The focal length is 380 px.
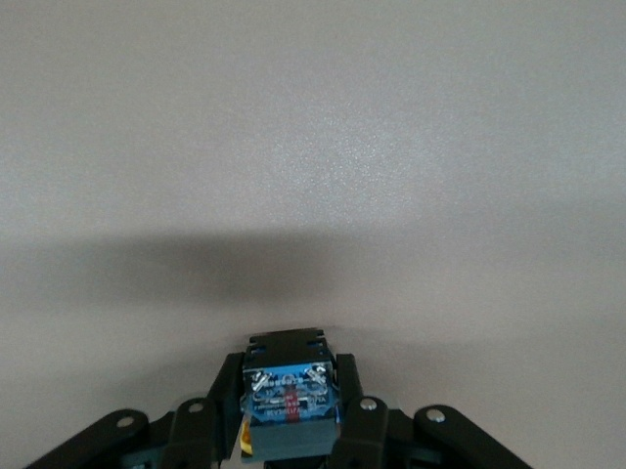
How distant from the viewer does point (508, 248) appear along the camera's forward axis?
0.551 ft

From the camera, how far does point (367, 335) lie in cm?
16.6

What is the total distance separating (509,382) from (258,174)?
0.147m

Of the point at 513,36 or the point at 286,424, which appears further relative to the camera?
the point at 513,36

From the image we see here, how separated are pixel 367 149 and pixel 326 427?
11.1 centimetres

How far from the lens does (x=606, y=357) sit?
17.5cm

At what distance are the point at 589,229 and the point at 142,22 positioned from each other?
212 millimetres

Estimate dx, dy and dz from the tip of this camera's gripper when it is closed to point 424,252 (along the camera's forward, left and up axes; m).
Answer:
(0.001, -0.059, 0.053)

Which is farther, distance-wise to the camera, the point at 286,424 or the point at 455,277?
the point at 455,277

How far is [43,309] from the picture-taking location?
0.509 ft

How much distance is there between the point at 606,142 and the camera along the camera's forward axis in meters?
0.168

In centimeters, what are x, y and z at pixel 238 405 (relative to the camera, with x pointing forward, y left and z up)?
(13.9, 2.8, -6.2)

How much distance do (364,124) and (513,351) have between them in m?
0.122

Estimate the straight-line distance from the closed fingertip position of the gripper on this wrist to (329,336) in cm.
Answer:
2.3

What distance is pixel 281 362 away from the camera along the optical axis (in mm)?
141

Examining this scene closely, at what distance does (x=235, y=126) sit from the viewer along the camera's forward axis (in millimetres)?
156

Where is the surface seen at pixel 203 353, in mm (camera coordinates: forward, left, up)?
(161, 48, -50)

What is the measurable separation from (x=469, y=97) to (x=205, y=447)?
16.2 cm

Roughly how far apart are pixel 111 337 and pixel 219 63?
123mm

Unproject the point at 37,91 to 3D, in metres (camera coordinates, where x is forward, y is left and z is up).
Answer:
(0.150, 0.111, 0.058)

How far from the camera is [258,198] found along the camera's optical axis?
0.159 m

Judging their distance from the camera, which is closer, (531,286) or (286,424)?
(286,424)

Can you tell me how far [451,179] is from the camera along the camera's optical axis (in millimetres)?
164

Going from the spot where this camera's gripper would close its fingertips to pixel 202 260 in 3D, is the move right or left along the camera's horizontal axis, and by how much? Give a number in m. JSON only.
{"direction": "left", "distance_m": 0.036}

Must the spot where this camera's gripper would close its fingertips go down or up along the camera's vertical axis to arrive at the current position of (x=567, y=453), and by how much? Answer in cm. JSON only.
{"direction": "down", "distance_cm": 4.3}
